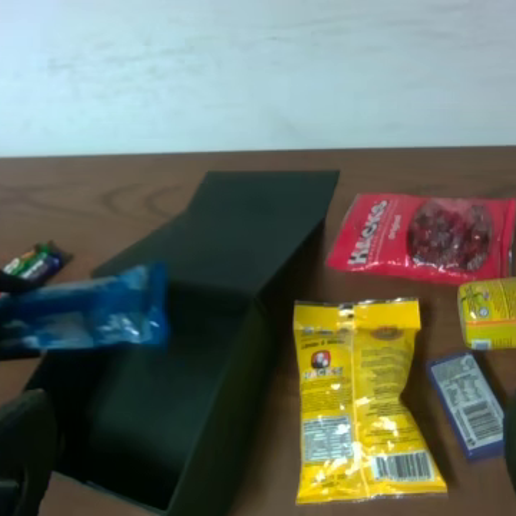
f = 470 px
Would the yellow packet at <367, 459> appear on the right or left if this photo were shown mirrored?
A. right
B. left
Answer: B.
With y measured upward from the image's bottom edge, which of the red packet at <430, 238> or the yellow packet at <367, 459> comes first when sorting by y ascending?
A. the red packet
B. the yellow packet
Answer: B.
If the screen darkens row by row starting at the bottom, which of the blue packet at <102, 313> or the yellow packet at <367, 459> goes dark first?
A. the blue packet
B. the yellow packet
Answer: B.
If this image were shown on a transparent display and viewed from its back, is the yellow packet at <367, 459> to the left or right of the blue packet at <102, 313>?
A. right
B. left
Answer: B.
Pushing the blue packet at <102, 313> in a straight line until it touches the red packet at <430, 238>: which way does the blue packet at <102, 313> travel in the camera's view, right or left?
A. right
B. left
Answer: A.
